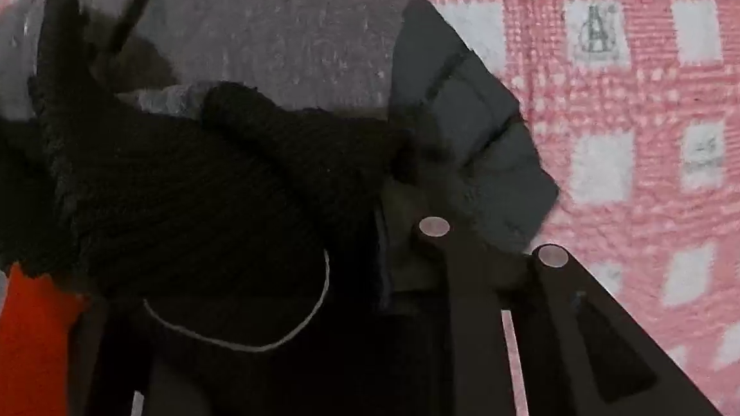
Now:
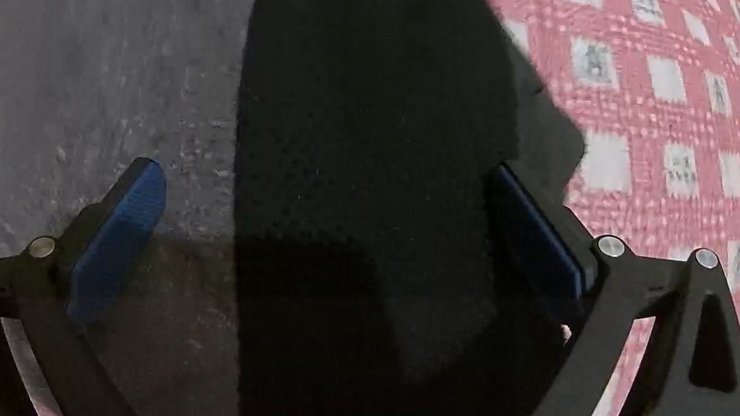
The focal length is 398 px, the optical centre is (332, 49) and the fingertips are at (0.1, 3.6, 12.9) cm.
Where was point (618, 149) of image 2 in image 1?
[621, 149]
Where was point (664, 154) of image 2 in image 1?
[683, 141]
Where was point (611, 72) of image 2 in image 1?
[620, 41]
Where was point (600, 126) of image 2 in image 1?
[599, 125]
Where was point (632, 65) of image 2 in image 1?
[651, 23]
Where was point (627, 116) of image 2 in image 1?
[637, 103]
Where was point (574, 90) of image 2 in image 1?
[567, 82]
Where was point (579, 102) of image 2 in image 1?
[573, 97]
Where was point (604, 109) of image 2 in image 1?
[606, 99]
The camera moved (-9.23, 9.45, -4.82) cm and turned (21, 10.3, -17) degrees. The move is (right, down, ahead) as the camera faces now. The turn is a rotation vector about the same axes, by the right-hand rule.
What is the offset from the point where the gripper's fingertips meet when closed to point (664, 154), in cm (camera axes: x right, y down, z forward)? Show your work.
Same point in image 1: (683, 141)
Lens distortion: too large to triangulate
Estimated depth ≈ 20.4 cm
Right of the camera ≈ 24.1 cm
Down from the camera ≈ 7.6 cm
Offset = (right, down, depth) - fingertips = (24.1, 7.6, 20.4) - (0.1, 3.6, 12.9) = (24.0, 4.0, 7.5) cm
Would the fingertips close on that exact spot? no
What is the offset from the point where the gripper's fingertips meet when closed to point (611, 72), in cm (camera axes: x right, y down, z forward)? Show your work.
Same point in image 1: (620, 41)
Lens distortion: large, but it mostly cancels out here
Corrected for the turn = (620, 41) rotated by (-21, -10.3, 17) degrees = (513, 260)
Disparity in y = 260 - 72 = 188 px
Pixels from centre = 260 - 49 = 211 px
Depth = (focal length · move down - pixels from centre · move ahead) / disparity = (398 · 9.45 - 211 · (-4.82)) / 188 = (3761.1 - (-1017.02)) / 188 = 4778.12 / 188 = 25.4 cm
Right of the camera ≈ 21.9 cm
Down from the camera ≈ 1.8 cm
Offset = (right, down, depth) - fingertips = (21.9, 1.8, 25.4) - (0.1, 3.6, 12.9) = (21.8, -1.8, 12.5) cm
Would the fingertips close on that exact spot? no
